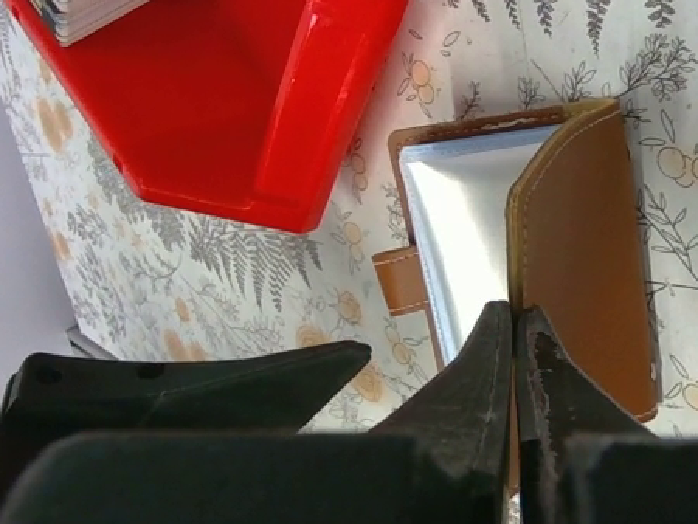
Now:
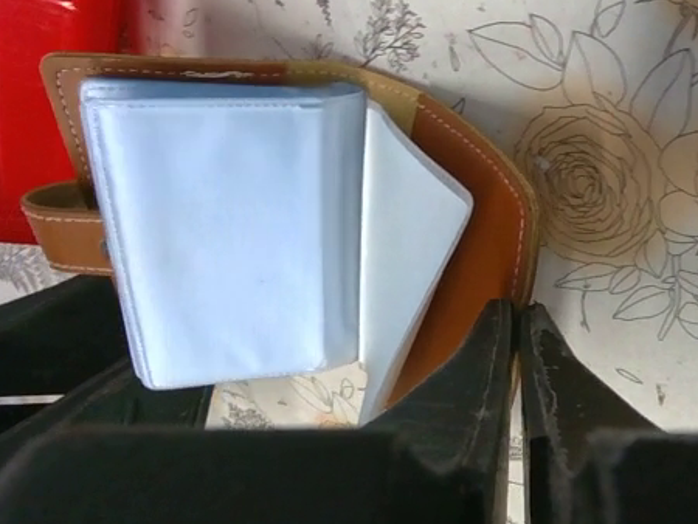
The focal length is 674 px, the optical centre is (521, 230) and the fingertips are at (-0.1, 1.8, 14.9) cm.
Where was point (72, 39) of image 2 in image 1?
[362, 51]
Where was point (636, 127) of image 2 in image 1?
out of view
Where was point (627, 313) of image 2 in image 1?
out of view
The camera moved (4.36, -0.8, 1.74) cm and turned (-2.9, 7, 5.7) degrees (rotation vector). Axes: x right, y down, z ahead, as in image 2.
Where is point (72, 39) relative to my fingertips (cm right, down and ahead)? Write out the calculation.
Same point in image 1: (362, 51)
Lens distortion: small
Corrected for the turn = (362, 51) rotated by (2.9, -7, -5.7) degrees = (249, 28)
Disparity in x = 249 - 72 = 177 px
Pixels from centre = 249 - 521 = -272 px
Depth = (focal length * move right - pixels from centre * move ahead) / disparity = (674 * 4.36 - (-272) * 1.74) / 177 = (2938.64 - (-473.28)) / 177 = 3411.92 / 177 = 19.3 cm
Right of the camera ≈ -13.1 cm
Down from the camera ≈ -5.6 cm
Offset = (right, down, depth) - fingertips = (-13.1, -5.6, 19.3) - (-0.1, 1.8, 14.9) = (-13.0, -7.4, 4.4) cm
Between the fingers? no
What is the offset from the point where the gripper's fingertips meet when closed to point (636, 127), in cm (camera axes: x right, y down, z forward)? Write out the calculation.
Same point in image 1: out of view, so can't triangulate
Depth ≈ 14.6 cm
Right of the camera = (x - centre x) * depth / focal length = (636 - 521) * 14.6 / 674 = 2.5 cm
Down from the camera = (y - centre y) * depth / focal length = (127 - 230) * 14.6 / 674 = -2.2 cm
Offset = (right, down, depth) - fingertips = (2.5, -2.2, 14.6) - (-0.1, 1.8, 14.9) = (2.6, -4.0, -0.3) cm
Between the fingers? no
